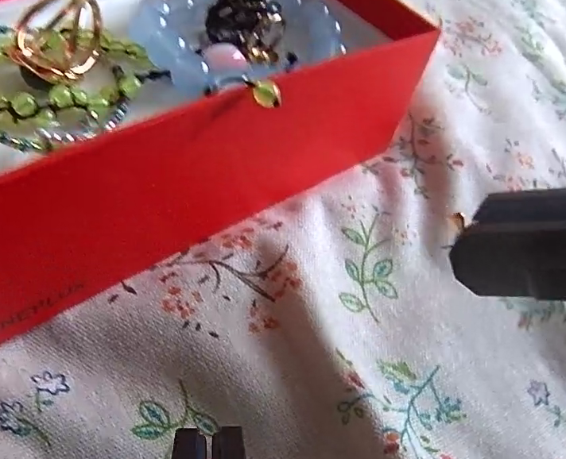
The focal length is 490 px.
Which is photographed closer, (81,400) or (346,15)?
(81,400)

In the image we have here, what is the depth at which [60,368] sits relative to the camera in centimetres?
13.9

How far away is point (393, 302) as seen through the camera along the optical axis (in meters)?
0.18

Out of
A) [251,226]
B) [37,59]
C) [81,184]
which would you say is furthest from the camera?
[251,226]

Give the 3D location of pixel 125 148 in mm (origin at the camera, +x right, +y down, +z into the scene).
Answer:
(-33, -18, 120)

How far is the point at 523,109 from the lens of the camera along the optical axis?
0.897 ft

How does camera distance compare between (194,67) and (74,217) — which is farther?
(194,67)

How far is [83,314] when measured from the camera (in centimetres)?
14.7

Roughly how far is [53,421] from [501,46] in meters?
0.30

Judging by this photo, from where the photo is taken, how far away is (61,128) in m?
0.14

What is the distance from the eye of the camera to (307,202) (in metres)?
0.19

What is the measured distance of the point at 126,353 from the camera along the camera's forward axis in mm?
144

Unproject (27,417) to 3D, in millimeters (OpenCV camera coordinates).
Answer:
(-61, 45, 126)

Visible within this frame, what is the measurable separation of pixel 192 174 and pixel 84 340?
0.05 m

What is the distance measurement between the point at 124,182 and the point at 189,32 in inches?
2.70

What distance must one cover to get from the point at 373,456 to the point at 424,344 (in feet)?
0.14

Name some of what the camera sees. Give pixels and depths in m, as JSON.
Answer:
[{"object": "red box", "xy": [137, 219], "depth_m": 0.141}]

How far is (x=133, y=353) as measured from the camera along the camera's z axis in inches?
5.69
